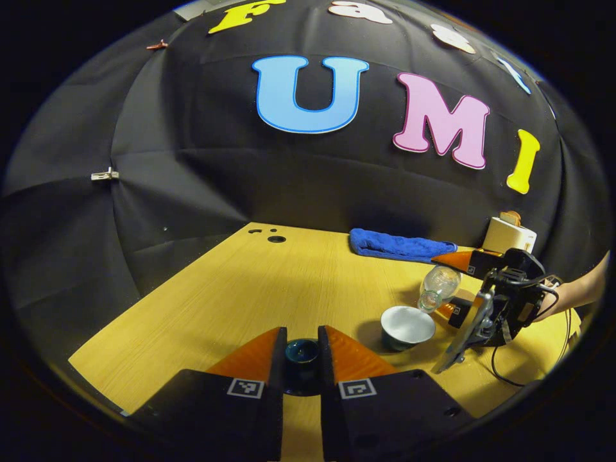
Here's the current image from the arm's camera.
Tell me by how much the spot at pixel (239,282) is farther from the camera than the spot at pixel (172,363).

About 212 millimeters further away.

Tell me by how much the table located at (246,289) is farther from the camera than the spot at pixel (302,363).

About 248 millimeters further away.

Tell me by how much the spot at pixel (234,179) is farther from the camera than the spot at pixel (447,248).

About 100 millimeters further away.

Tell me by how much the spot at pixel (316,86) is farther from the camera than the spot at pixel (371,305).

About 114 millimeters further away.

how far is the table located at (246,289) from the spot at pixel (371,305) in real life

It's about 226 millimeters.

